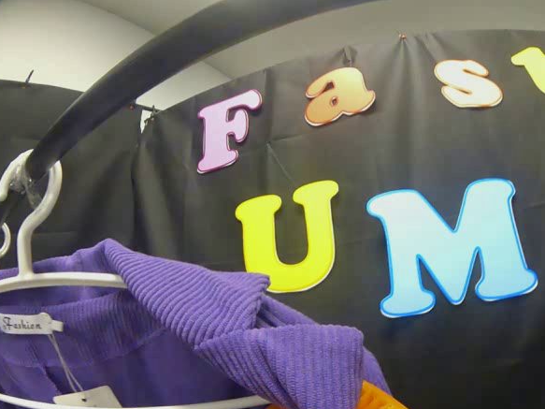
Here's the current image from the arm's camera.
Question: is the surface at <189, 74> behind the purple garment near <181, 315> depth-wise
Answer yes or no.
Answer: Yes

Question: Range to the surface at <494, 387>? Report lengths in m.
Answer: 0.413 meters

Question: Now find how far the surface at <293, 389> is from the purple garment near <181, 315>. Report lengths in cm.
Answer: 6.4 centimeters

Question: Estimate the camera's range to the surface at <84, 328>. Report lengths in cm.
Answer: 15.1 centimeters

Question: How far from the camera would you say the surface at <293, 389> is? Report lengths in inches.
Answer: 3.5 inches

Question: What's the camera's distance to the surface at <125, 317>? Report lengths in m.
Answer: 0.159 meters

